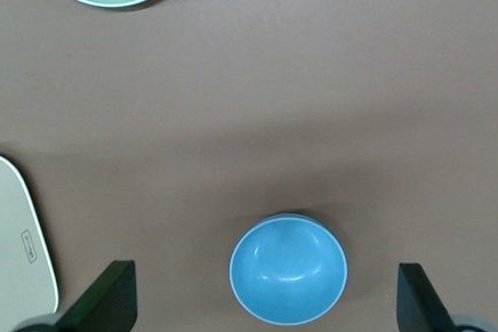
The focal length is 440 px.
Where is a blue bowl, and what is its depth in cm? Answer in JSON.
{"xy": [287, 265], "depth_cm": 54.4}
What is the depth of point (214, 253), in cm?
55.2
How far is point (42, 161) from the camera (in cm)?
52.8
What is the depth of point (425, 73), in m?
0.516
